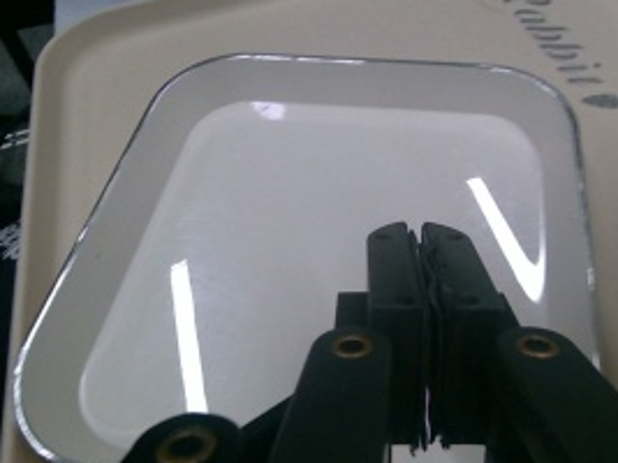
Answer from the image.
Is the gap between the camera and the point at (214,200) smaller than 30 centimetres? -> yes
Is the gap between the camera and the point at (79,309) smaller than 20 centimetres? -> yes
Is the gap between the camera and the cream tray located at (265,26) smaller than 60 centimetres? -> yes
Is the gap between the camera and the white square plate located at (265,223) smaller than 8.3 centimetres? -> no
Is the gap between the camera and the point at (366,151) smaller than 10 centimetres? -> no
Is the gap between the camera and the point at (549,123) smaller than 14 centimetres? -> no
